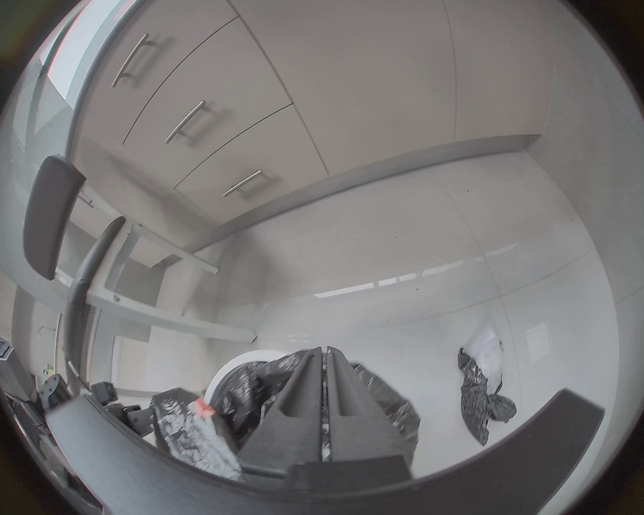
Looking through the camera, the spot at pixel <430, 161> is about 47.4cm away.
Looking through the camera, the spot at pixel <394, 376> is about 29.9cm away.
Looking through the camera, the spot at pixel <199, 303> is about 64.7cm away.
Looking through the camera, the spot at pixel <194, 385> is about 46.8cm away.
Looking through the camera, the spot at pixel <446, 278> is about 33.9cm away.
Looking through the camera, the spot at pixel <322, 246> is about 51.5cm away.
